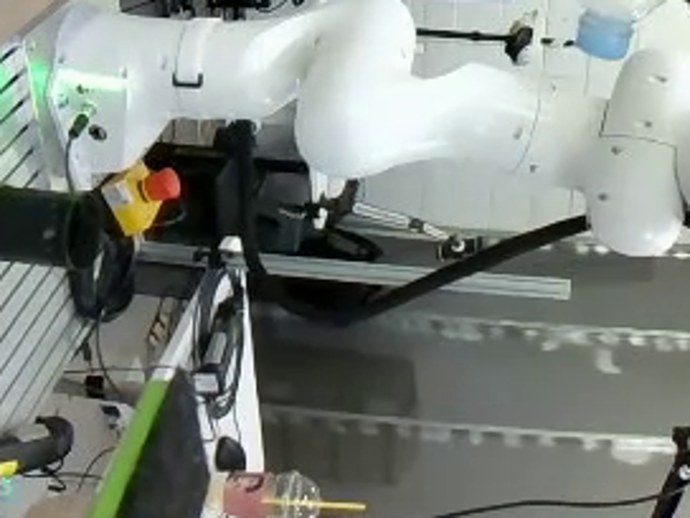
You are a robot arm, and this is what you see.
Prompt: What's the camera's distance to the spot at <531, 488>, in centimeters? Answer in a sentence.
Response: The camera sees the spot at <531, 488> at a depth of 324.2cm.

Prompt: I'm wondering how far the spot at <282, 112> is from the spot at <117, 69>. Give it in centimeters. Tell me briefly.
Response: Straight-line distance, the spot at <117, 69> to the spot at <282, 112>: 19.1cm.

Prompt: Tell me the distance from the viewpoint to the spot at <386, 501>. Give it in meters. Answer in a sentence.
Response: In this image, the depth of the spot at <386, 501> is roughly 3.278m.

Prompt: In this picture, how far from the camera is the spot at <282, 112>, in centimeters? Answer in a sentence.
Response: The spot at <282, 112> sits 102.0cm from the camera.

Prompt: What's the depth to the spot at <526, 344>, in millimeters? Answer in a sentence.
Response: The range from the camera to the spot at <526, 344> is 3821mm.

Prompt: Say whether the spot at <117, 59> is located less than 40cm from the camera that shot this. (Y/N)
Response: N

